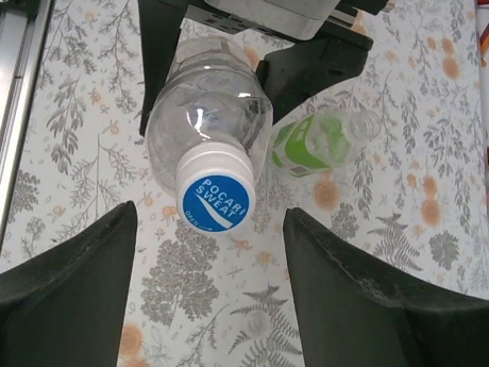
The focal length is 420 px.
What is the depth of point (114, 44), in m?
0.491
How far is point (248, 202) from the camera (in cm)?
15.4
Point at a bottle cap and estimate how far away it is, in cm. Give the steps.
Position in the image: (214, 177)
Edges: (215, 143), (215, 233)
Apparent size = 233 − 143 = 90 px
Actual size ≈ 3.4 cm
Depth = focal length × actual size / apparent size = 420 × 3.4 / 90 = 15.9 cm
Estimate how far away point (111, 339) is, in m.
0.114
